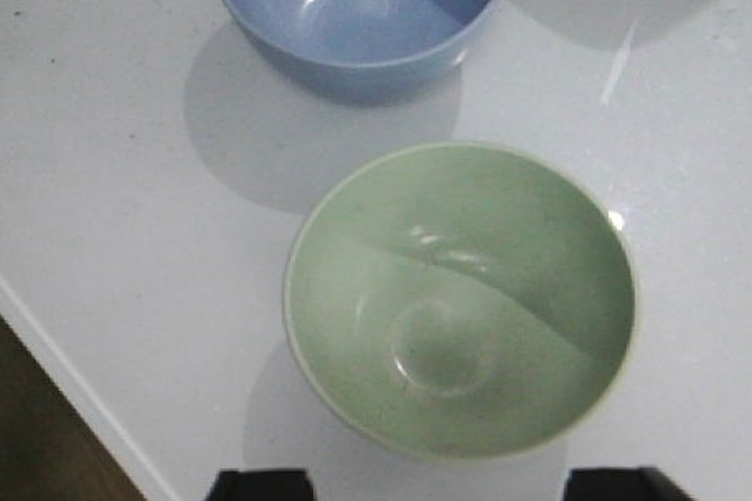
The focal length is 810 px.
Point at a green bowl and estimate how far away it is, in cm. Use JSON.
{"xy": [460, 285], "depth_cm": 36.7}
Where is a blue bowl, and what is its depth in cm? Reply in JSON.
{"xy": [365, 18], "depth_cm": 42.1}
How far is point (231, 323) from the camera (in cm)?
36.0
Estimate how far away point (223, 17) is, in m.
0.42
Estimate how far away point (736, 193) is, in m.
0.39
